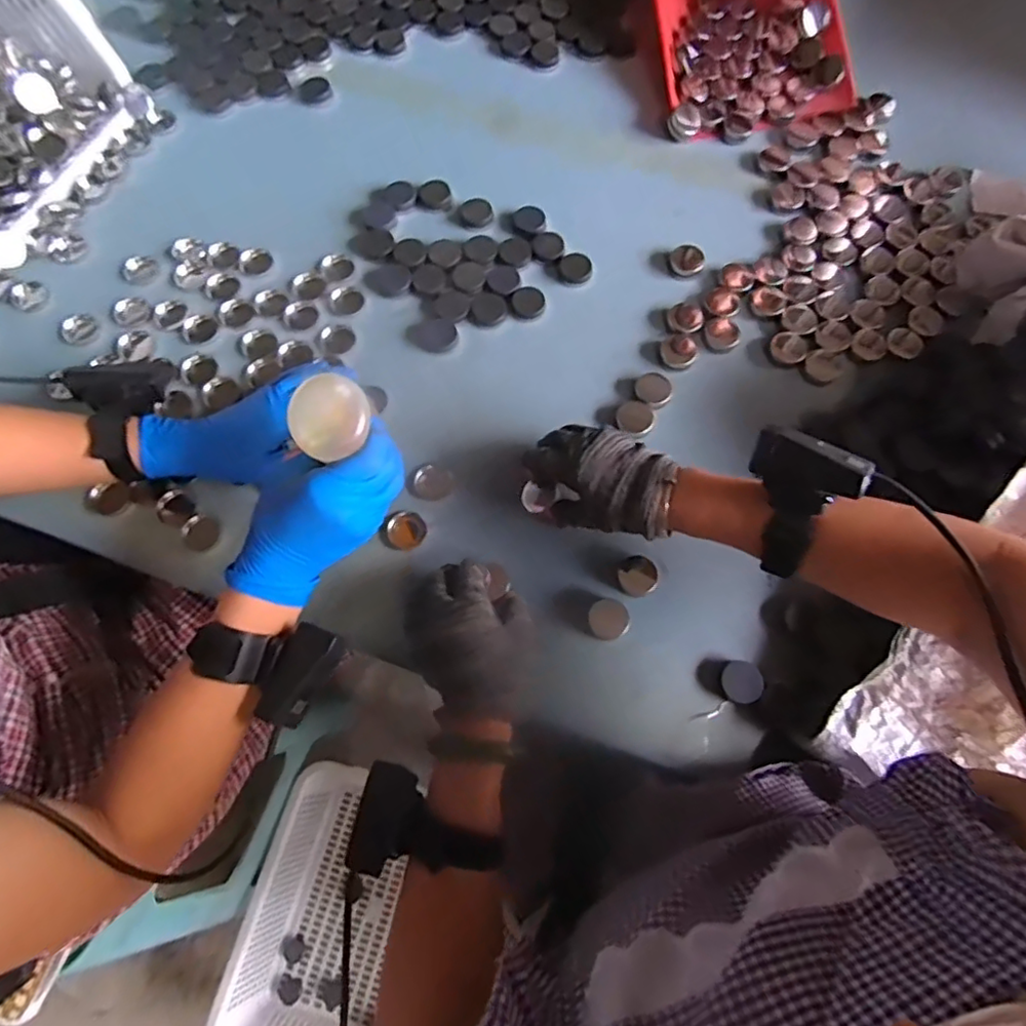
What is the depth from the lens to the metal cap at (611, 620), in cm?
51.6
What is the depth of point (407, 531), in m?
0.533
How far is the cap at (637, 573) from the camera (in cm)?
52.4
